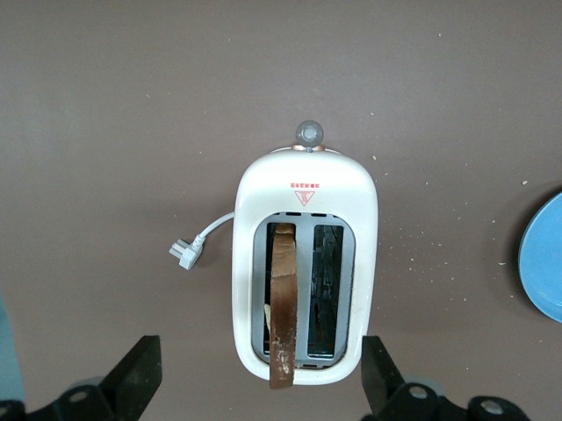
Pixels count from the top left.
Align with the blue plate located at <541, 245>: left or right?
Right

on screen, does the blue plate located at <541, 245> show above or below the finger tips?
Above

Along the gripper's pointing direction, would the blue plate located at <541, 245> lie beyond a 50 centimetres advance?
Nope

